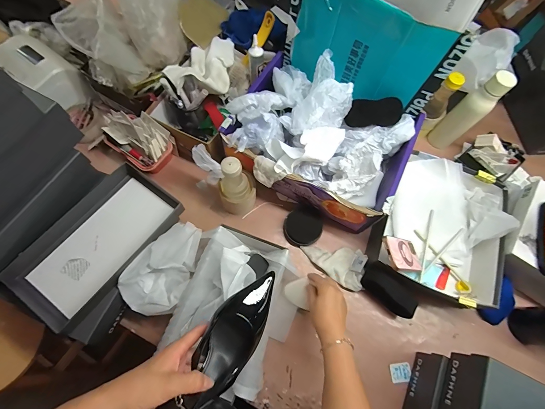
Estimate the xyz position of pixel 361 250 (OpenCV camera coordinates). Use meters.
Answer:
(0.223, 0.116, 0.687)

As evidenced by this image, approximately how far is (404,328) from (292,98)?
58.3 centimetres

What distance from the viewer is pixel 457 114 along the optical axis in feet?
2.360

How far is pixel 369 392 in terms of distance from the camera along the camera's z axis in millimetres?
570

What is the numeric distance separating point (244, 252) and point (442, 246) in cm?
47.3

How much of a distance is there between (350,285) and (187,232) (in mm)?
378

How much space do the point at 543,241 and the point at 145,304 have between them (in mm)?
829

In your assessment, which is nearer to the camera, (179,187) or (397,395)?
(397,395)

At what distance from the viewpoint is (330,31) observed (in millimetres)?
590

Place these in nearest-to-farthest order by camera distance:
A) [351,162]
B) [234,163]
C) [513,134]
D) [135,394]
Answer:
[135,394], [234,163], [351,162], [513,134]

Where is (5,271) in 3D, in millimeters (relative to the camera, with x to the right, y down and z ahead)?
(-486, 123, 501)

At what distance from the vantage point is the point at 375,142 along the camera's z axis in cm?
64.1

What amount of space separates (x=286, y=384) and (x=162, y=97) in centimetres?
72.4

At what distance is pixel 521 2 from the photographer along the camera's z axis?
1692mm

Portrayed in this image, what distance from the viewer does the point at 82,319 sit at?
0.506m

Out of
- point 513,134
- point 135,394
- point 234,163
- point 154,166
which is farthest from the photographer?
point 513,134

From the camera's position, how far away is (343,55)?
0.615 m

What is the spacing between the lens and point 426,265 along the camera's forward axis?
651 millimetres

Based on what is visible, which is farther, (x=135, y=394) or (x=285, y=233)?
(x=285, y=233)

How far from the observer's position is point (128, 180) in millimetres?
612

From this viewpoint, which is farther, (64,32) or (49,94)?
(49,94)

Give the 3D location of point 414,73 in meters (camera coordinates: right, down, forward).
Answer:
(0.293, -0.272, 0.568)

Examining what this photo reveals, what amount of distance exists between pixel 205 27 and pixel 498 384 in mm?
1023
